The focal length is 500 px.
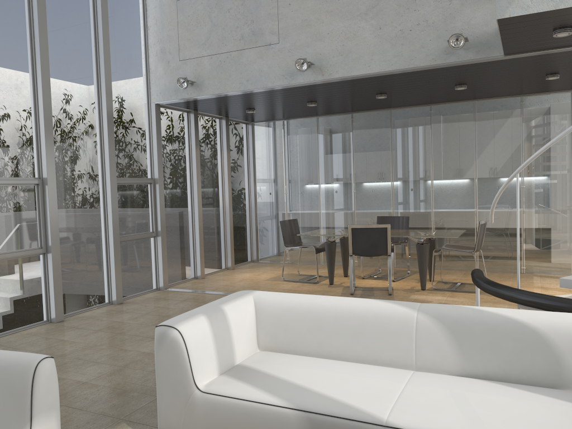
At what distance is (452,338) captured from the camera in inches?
107

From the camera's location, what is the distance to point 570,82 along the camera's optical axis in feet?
21.7

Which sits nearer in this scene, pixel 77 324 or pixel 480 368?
pixel 480 368

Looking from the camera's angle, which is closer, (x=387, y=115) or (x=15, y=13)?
(x=15, y=13)

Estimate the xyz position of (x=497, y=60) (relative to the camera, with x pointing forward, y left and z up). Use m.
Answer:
(5.16, -2.21, 1.61)

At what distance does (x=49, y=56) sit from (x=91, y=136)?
101 centimetres

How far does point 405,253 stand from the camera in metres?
8.38

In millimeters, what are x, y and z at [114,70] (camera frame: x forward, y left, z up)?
(6513, 2251, 1899)

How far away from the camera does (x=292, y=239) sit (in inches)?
310

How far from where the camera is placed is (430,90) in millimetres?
6782

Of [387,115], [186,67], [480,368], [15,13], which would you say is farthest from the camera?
[387,115]

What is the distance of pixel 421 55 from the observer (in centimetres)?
539

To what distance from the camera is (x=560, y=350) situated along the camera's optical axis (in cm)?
248

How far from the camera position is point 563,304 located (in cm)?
298

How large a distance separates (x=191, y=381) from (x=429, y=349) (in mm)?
1315

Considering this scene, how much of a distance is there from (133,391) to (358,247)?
3.61 meters

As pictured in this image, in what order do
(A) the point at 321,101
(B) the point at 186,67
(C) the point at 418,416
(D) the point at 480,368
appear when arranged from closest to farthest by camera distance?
(C) the point at 418,416
(D) the point at 480,368
(B) the point at 186,67
(A) the point at 321,101

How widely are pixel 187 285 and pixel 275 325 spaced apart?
4.53m

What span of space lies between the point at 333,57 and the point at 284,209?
12.9ft

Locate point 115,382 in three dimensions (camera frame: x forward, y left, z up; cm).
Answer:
(375, 129, -127)

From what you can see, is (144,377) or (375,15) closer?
(144,377)

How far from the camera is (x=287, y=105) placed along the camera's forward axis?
7.68 m

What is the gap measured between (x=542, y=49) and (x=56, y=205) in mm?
5367
